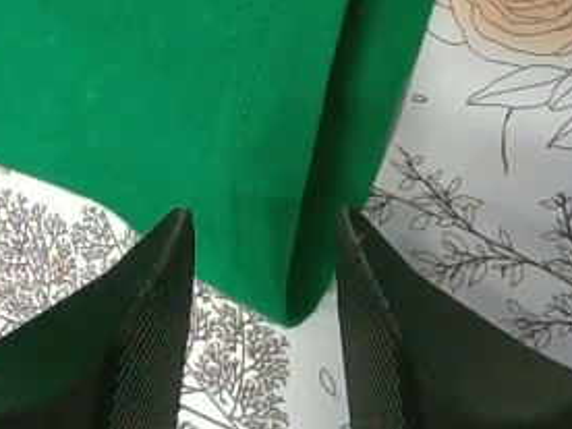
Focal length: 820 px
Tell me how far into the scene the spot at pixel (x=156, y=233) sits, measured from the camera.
0.134 metres

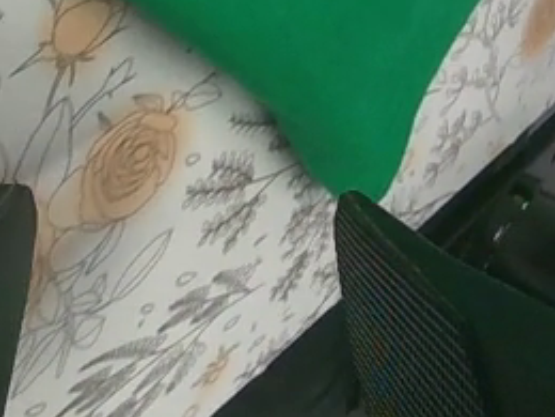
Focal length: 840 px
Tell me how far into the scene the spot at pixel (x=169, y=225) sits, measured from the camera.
0.194 metres

